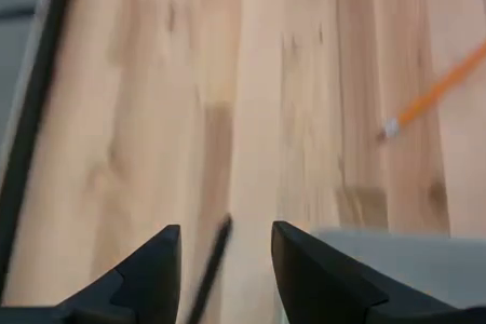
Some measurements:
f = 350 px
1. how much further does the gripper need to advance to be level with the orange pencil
20.7 centimetres
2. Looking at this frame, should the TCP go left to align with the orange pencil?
nope
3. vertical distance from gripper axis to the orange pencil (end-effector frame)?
1.2 centimetres up
